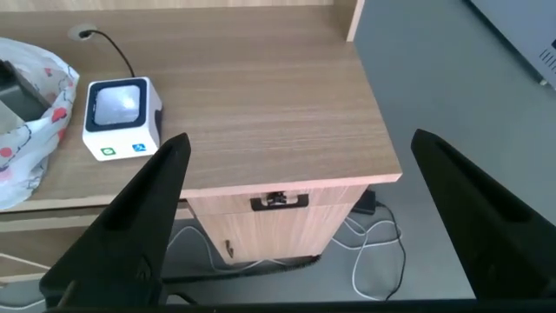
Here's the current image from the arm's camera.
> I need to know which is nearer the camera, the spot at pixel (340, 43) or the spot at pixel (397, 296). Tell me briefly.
Should be the spot at pixel (340, 43).
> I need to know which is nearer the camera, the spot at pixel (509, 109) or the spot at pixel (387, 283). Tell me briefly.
Should be the spot at pixel (387, 283).
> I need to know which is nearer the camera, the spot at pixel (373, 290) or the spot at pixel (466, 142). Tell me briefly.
Should be the spot at pixel (373, 290).
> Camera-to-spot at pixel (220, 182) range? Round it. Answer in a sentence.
It's 44 cm away.
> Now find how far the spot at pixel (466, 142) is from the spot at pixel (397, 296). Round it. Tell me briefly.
Just about 85 cm.
